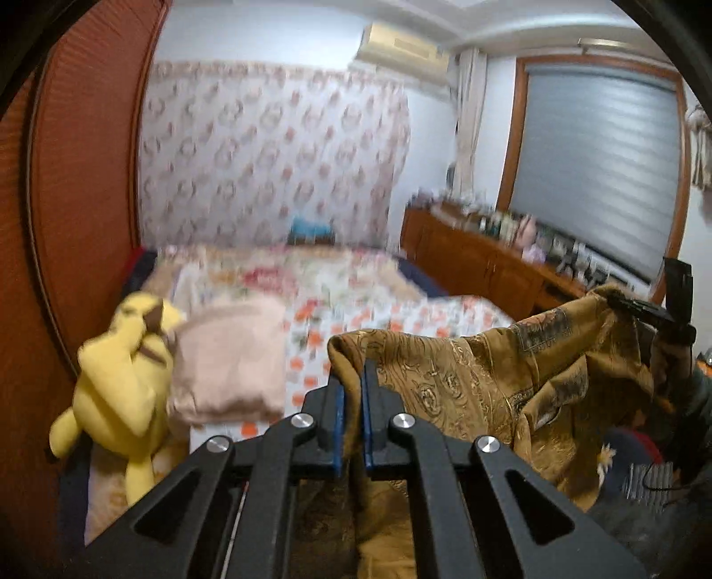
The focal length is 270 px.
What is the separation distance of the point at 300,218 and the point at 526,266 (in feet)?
5.59

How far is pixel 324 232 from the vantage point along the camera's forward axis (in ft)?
6.97

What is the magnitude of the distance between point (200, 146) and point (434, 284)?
187.8cm

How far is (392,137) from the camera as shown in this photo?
205.1 centimetres

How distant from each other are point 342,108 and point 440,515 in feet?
7.70

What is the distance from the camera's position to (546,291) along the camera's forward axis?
1.27 meters

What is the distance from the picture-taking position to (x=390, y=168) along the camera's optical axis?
7.142 ft

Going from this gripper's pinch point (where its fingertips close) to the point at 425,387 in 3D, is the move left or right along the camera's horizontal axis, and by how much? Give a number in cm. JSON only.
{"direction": "right", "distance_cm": 4.1}

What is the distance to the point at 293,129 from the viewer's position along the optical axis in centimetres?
178.5

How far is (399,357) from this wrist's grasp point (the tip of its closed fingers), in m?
0.04

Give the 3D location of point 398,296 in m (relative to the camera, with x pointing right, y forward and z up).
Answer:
(0.210, 1.260, -0.003)

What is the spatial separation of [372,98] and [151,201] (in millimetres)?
1947

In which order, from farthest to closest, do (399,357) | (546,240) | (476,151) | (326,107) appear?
1. (476,151)
2. (326,107)
3. (546,240)
4. (399,357)

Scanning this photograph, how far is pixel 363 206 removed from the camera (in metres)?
2.27

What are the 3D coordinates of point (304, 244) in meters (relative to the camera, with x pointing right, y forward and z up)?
(-0.359, 1.997, 0.382)

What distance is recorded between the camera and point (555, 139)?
1.36 meters

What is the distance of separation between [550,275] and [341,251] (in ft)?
4.06

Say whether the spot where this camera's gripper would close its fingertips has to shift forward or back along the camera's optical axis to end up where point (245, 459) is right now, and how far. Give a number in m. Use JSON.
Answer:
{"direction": "back", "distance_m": 0.072}

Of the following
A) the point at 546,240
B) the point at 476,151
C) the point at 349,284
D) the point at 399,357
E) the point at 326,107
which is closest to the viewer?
the point at 399,357

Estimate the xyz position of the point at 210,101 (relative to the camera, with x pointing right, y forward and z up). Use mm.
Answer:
(-1036, 1420, 1412)

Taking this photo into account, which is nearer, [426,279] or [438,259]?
[426,279]

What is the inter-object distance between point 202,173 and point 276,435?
2.16 m

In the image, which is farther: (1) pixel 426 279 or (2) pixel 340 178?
(2) pixel 340 178

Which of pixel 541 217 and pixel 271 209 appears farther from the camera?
pixel 271 209

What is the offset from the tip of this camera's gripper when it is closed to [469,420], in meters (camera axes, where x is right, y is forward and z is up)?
(0.068, 0.008, -0.038)

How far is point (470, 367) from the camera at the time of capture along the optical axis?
160 mm

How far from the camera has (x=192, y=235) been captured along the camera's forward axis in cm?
185.5
